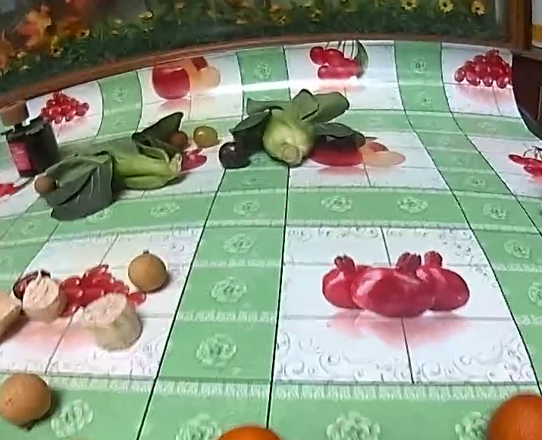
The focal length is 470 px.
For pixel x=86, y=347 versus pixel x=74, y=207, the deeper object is pixel x=74, y=207.
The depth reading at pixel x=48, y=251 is 34.5 cm.
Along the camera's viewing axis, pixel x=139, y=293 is 28.2 cm out.
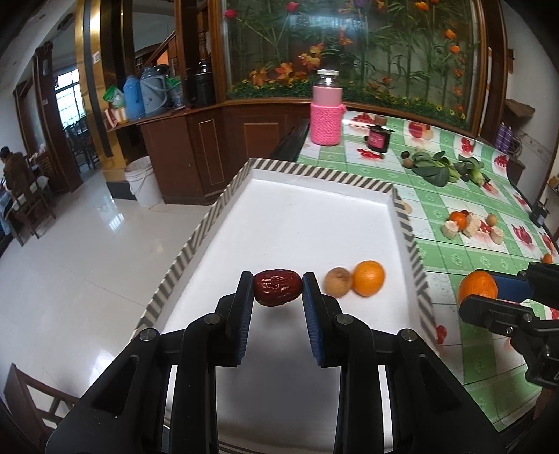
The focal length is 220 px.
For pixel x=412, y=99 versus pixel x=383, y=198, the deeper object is pixel x=412, y=99.
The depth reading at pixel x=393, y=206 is 27.8 cm.
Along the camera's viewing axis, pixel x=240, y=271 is 20.9 cm out.
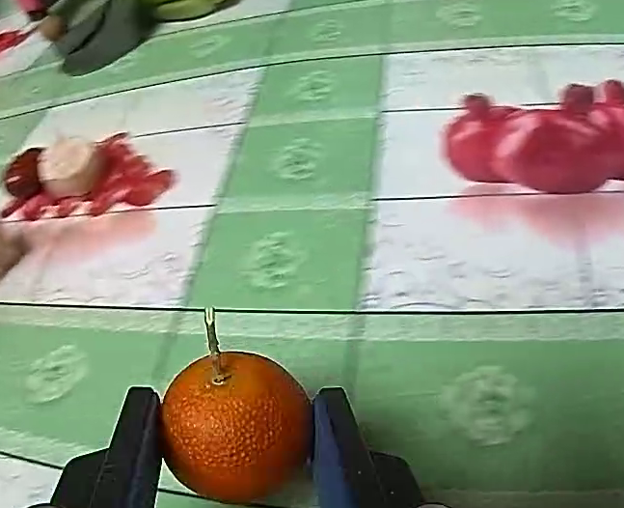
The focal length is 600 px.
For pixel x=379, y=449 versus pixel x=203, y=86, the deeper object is pixel x=203, y=86.
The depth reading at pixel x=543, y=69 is 23.2 cm.
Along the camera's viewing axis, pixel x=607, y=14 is 25.1 cm out.
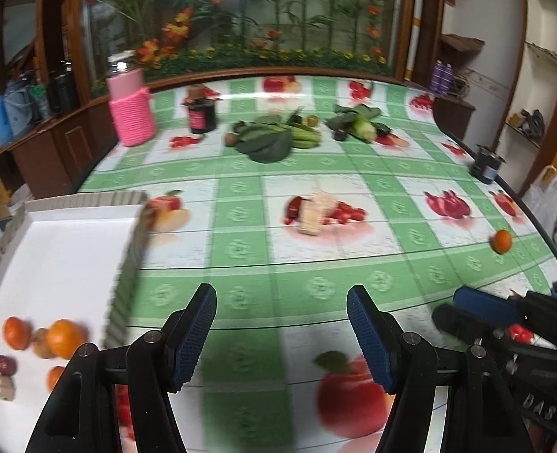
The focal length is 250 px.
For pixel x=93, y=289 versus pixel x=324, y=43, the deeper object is pixel x=324, y=43.
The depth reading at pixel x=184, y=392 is 13.4 cm.
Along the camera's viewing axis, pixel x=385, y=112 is 53.8 cm out.
